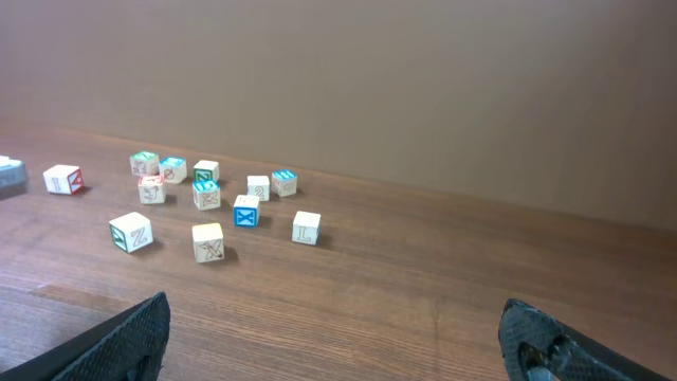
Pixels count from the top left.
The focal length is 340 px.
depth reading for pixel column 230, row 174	588 millimetres
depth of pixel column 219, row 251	379 millimetres
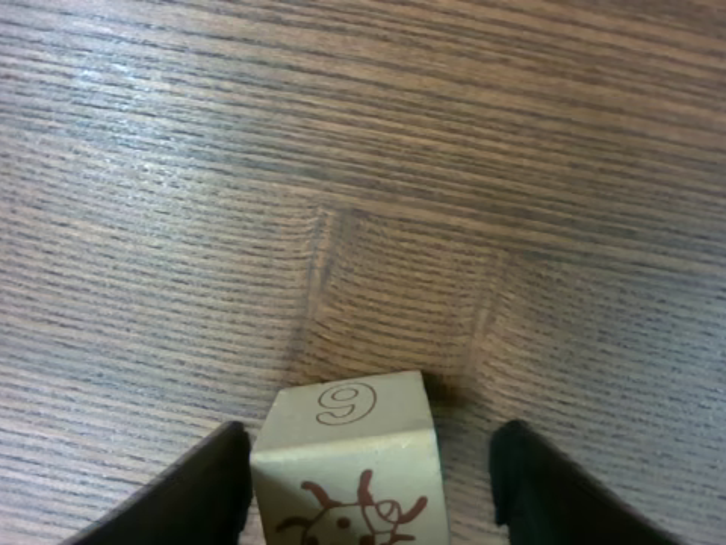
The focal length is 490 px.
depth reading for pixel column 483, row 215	102 millimetres
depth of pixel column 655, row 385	106 millimetres
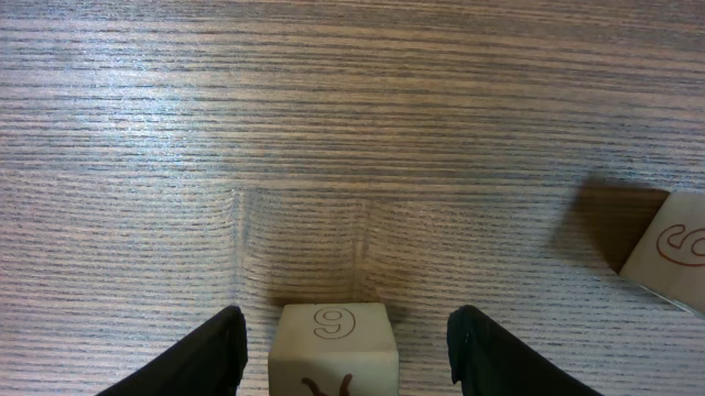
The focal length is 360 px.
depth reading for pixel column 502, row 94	106 millimetres
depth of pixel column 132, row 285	110 millimetres
